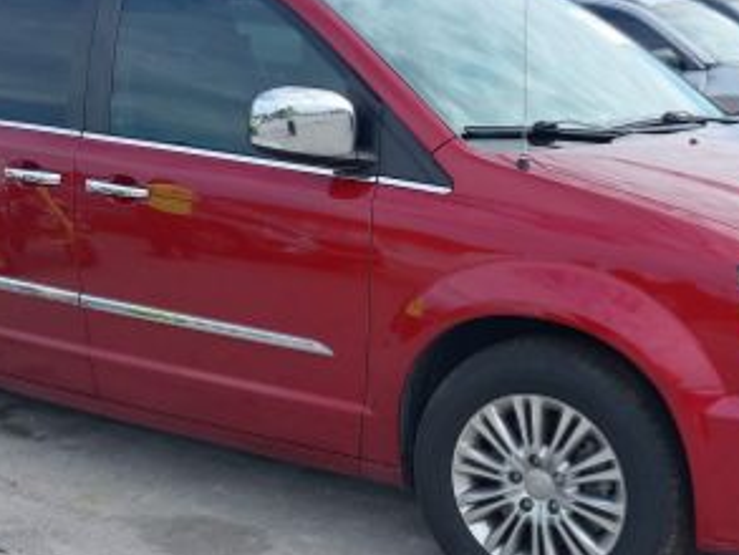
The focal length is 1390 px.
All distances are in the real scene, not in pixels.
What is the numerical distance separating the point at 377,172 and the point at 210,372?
0.90 meters

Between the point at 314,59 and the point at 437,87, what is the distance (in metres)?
0.38

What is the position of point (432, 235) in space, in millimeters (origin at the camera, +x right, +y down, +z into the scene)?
(174, -113, 3814)

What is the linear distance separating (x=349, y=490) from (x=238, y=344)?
818 mm

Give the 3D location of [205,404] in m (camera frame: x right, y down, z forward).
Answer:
(-0.53, 0.41, 4.44)

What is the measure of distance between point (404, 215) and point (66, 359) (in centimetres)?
156

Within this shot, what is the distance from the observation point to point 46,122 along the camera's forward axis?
15.5ft

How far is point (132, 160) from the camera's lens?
14.6ft

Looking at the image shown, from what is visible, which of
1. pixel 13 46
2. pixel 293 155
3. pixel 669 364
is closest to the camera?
pixel 669 364

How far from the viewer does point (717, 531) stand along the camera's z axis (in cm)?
347

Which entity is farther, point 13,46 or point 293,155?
point 13,46

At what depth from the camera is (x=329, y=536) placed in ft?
14.4

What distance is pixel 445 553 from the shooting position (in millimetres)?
4011

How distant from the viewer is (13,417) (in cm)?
566

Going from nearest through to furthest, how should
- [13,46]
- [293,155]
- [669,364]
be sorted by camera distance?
[669,364], [293,155], [13,46]

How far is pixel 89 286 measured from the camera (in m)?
4.64

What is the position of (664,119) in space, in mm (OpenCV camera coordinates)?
(973, -518, 4581)

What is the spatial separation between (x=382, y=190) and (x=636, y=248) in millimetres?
786

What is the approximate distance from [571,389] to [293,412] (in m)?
0.99

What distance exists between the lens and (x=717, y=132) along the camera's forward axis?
4.55m

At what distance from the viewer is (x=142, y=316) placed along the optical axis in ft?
14.8

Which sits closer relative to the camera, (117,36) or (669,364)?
(669,364)

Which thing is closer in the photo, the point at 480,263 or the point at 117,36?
the point at 480,263
